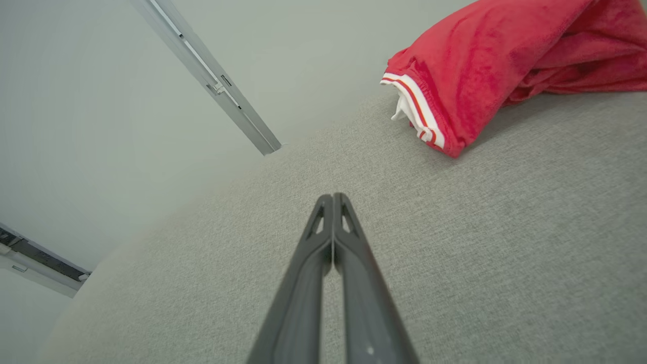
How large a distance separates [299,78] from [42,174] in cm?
95.3

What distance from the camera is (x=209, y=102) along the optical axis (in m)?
0.734

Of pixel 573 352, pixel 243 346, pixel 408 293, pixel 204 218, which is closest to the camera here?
pixel 573 352

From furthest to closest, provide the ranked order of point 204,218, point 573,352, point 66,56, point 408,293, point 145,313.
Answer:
point 66,56, point 204,218, point 145,313, point 408,293, point 573,352

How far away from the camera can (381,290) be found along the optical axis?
63 mm

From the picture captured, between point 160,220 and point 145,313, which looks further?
point 160,220

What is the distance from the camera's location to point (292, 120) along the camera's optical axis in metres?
0.788

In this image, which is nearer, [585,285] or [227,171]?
[585,285]

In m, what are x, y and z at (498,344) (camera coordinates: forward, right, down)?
(0.132, 0.096, 0.088)

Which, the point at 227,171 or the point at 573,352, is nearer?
the point at 573,352

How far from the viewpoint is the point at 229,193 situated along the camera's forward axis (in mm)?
419

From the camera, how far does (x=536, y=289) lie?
0.139 meters

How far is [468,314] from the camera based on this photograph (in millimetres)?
147

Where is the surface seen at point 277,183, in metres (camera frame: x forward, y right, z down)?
(0.355, -0.065, 0.002)

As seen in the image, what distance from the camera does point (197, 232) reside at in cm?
38.2

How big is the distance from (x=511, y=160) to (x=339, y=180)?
0.160 meters

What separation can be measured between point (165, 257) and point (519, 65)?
487mm

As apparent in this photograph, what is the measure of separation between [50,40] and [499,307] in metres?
1.035

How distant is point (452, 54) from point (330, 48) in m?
0.520

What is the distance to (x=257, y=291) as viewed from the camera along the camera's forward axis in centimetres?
23.5

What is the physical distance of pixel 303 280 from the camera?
6.5cm

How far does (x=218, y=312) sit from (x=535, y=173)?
300mm

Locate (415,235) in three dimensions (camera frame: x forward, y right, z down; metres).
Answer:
(0.195, 0.072, 0.042)
